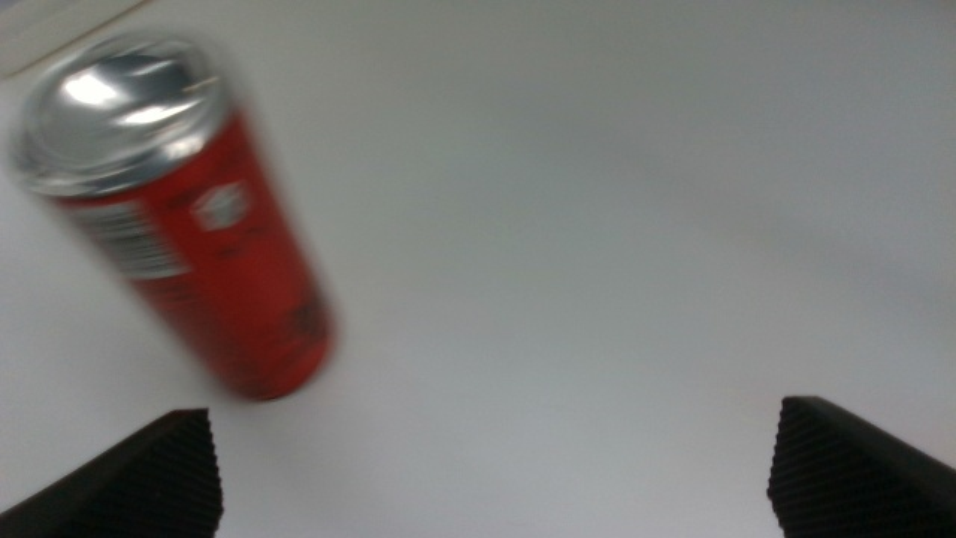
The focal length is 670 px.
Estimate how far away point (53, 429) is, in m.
0.288
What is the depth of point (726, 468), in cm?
26.4
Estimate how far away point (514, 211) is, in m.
0.331
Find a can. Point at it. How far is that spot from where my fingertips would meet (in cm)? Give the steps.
Where the fingertips would meet: pixel (509, 455), depth ≈ 11.9 cm
Can: pixel (211, 241), depth ≈ 20.8 cm
Ahead = object depth - fingertip depth = 20.8 - 11.9 = 8.9 cm
Right of the fingertips ≈ -8.6 cm
Down from the fingertips ≈ -4.2 cm
Straight-line distance = √(ahead² + right² + down²) = √(8.9² + (-8.6)² + (-4.2)²) = 13.1 cm
